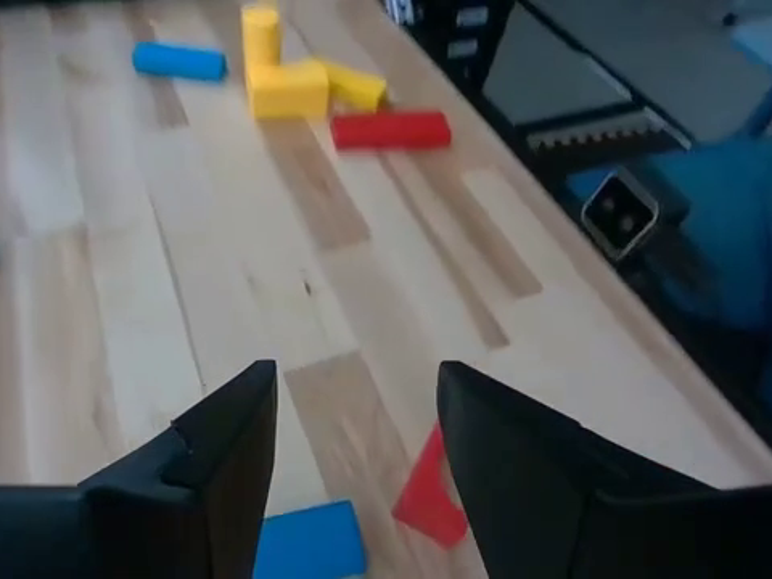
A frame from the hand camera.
[request] In a horizontally flipped print of this photo, which half, left or right, should you tell a friend to check for the blue block at [160, 58]?
A. right
B. left
[reply] A.
[request] In an unmirrored copy of the camera image, which side of the yellow block at [288, 89] would the blue block at [160, 58] appear on: left or right?
A. left
B. right
[reply] A.
[request] Suppose the yellow block at [288, 89] leans over sideways onto the red block at [414, 129]. Which side of the yellow block at [288, 89] should be propped, right or left, camera's view?
A. right
B. left
[reply] A.
